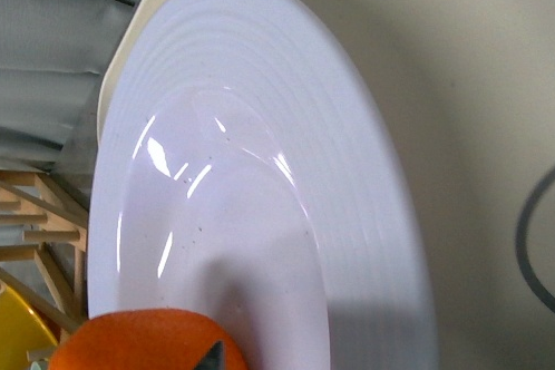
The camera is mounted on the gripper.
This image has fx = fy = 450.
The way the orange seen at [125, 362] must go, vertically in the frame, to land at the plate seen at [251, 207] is up.
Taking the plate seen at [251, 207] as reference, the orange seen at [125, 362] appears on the left side in the photo.
